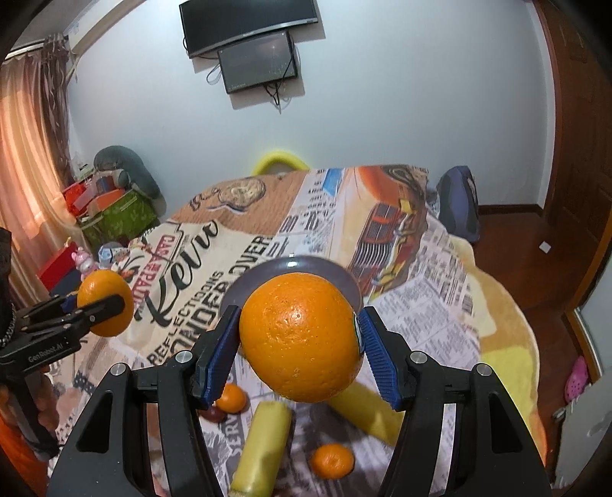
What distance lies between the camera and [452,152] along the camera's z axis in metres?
1.142

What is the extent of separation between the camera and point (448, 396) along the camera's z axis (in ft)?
0.184

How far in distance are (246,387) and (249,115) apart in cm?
133.6

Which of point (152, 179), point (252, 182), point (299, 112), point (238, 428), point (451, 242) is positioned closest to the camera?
point (238, 428)

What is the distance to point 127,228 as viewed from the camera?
1267mm

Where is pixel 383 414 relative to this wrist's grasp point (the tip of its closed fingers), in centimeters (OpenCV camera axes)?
(7.3, 10.5, 3.4)

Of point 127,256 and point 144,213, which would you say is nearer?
point 127,256

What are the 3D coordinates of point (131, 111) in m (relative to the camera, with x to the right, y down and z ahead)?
(-1.161, -0.982, 1.102)

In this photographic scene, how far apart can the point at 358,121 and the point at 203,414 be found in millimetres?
1373

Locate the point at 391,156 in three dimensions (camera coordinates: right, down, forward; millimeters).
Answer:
(546, -571, 1231)

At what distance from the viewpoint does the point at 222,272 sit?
1.377ft

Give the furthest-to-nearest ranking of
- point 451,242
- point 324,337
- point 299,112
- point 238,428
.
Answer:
point 299,112, point 451,242, point 238,428, point 324,337

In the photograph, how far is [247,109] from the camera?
113.9 centimetres

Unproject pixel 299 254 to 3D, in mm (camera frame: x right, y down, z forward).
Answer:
(1, 1, 428)

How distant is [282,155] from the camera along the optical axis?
50.08 inches

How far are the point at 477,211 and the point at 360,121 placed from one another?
86.2 cm

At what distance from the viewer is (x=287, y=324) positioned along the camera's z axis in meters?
0.093

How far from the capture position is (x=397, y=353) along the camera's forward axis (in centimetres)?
7.3

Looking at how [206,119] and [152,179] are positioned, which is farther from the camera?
[152,179]

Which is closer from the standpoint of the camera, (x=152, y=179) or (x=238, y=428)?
(x=238, y=428)

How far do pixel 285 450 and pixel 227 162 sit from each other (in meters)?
1.459

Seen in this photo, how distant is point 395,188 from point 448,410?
0.459m

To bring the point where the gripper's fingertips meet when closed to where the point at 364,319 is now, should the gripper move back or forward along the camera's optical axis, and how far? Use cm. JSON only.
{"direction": "back", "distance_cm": 2.8}

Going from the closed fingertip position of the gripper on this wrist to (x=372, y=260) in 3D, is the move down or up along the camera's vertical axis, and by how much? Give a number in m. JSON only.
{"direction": "up", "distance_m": 0.025}

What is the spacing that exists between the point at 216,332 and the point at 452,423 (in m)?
0.237

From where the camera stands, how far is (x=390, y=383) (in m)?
0.064

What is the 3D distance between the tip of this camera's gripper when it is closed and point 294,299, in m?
0.034
